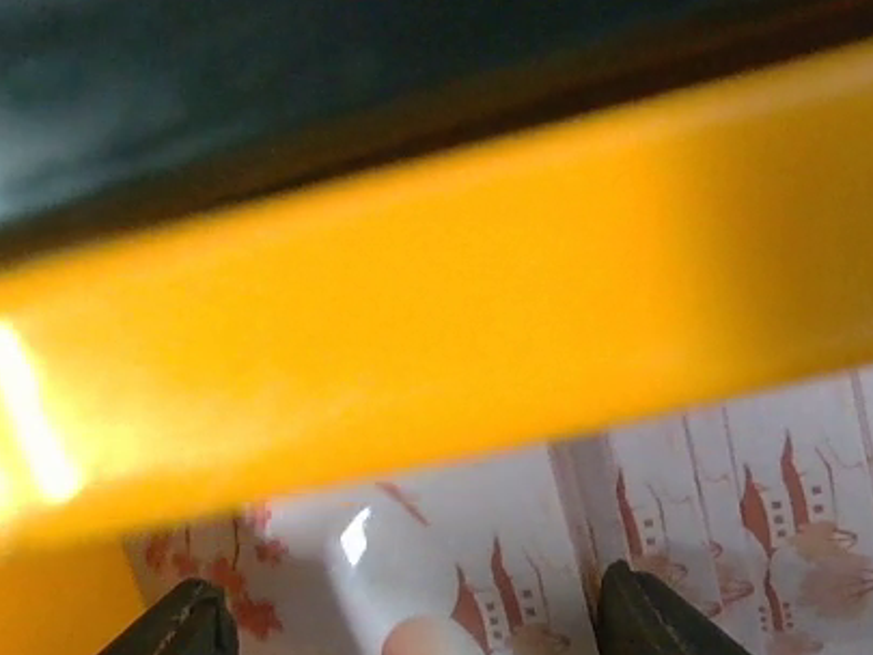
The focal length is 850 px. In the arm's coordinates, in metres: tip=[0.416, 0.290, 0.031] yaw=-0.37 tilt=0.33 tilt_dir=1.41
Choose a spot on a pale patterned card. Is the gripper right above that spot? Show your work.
Pale patterned card: at (841, 526)
Going straight down, the gripper lands at: (421, 597)
Error right in the picture ≈ 0.047 m
Error up in the picture ≈ 0.011 m
Picture right, in the arm's axes = (cos(yaw), sin(yaw)) = (cos(-0.37), sin(-0.37)) = (0.932, -0.362)
Picture up, in the arm's axes = (-sin(yaw), cos(yaw)) = (0.362, 0.932)
Move = error right × picture right + error up × picture up = 0.047 × (0.932, -0.362) + 0.011 × (0.362, 0.932) = (0.048, -0.007) m
Target = tip + move = (0.416, 0.290) + (0.048, -0.007) = (0.464, 0.283) m
Length of the move = √(0.048² + (-0.007)²) = 0.049 m
Lined up (within 0.02 m)? 0.049 ≥ 0.02, so no
